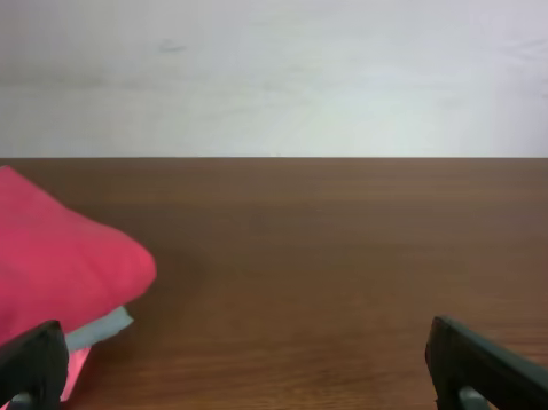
Q1. how far is the garment near [0, 263] away from the gripper tips
I need it in inches. Round it.
A1. 7

